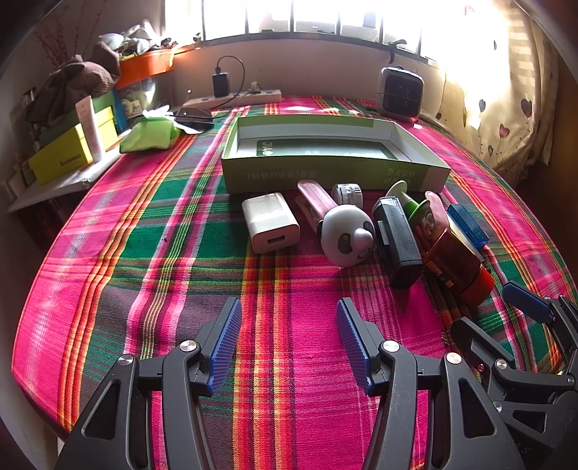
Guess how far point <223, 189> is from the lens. ~20.8 cm.
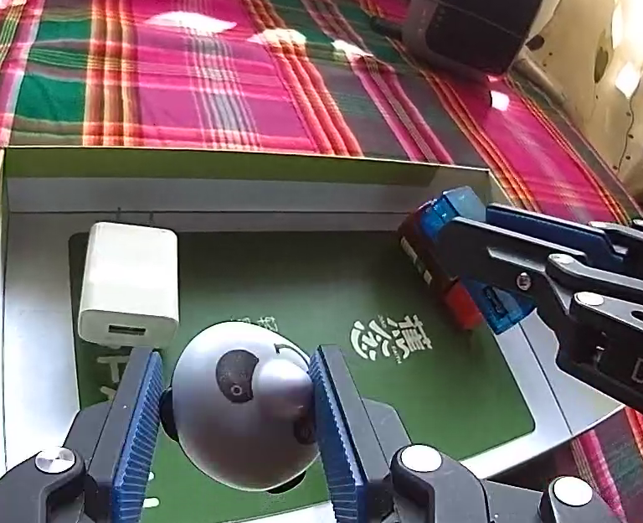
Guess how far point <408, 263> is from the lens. ~25.3 cm.
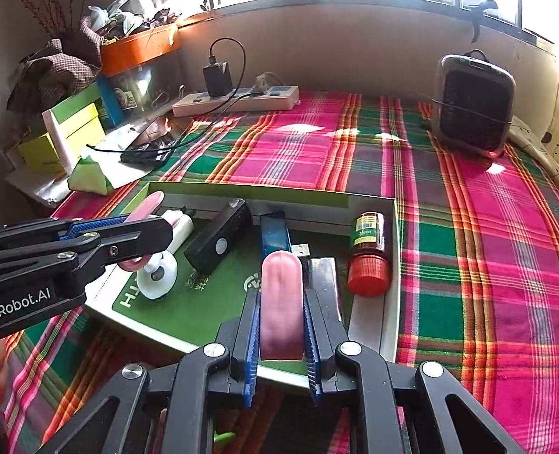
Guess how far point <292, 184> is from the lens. ~28.3 cm.
